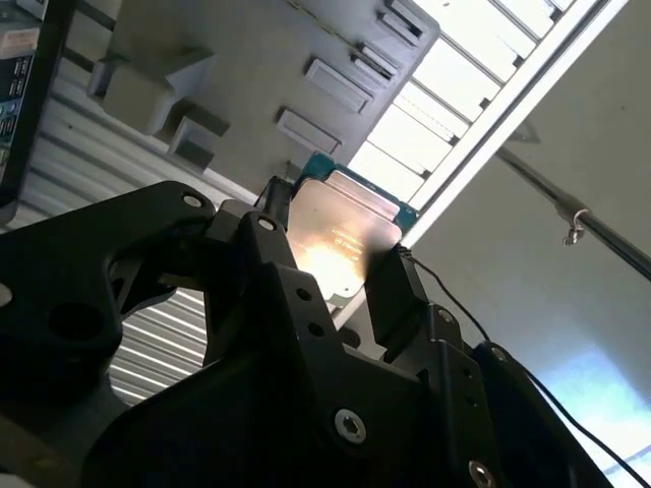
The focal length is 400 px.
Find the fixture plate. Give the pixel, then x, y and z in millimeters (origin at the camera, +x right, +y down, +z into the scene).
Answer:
(244, 60), at (-65, -149, 326)

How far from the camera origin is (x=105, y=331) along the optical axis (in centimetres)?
6.2

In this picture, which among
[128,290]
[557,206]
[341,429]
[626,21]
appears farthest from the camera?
[626,21]

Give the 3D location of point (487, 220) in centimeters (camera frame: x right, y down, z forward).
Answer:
(55.6, -7.9, 136.8)

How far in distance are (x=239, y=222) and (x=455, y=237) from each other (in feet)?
4.518

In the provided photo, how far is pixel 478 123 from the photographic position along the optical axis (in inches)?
14.25

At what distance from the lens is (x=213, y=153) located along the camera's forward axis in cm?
36.5

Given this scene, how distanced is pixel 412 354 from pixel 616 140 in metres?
1.479

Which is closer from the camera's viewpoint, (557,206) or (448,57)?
(448,57)

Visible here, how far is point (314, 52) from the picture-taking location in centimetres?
32.4

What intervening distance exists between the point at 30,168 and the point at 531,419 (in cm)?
44.4

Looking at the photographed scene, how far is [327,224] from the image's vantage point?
0.463ft

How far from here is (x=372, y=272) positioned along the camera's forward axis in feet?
0.502

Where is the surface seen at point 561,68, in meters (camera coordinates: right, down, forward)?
(0.200, -0.148, 0.336)

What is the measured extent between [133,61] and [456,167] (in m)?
0.299

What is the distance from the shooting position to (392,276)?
0.143 metres

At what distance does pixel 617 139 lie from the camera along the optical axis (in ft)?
4.056

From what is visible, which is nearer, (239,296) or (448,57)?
(239,296)

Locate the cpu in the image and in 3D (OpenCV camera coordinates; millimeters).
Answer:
[340,238], at (6, -2, 144)
